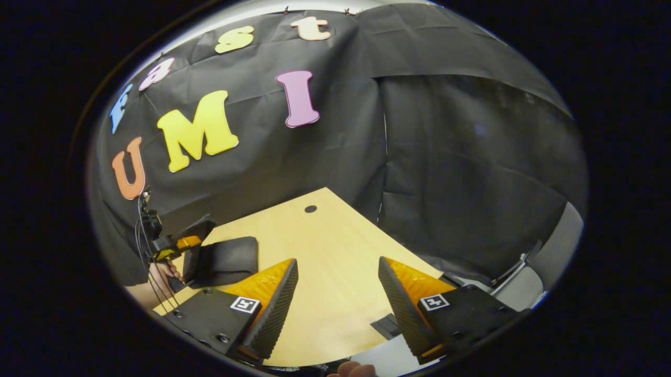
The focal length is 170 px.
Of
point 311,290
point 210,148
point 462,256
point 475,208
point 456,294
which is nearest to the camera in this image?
point 456,294

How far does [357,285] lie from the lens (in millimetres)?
333

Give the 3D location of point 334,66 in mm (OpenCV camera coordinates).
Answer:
(-11, -712, 605)

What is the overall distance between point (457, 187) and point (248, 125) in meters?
0.988

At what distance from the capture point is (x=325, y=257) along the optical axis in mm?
437

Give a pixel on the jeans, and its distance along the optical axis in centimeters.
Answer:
(226, 259), 41.8 centimeters

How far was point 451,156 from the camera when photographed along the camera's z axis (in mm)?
621

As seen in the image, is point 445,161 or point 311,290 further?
point 445,161

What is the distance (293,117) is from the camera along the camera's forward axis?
63.7 centimetres

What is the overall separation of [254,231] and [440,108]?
995 millimetres

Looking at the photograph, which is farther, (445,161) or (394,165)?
(394,165)

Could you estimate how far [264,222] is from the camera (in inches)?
25.08

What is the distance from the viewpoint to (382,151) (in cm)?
87.7

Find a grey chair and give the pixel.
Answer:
(555, 251)

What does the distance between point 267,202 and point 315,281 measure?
51.2 cm

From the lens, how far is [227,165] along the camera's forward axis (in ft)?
1.909

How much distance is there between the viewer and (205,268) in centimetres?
36.7

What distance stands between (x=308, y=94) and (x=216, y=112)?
411 millimetres

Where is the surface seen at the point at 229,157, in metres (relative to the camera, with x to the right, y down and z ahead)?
(-0.441, -0.167, 0.575)
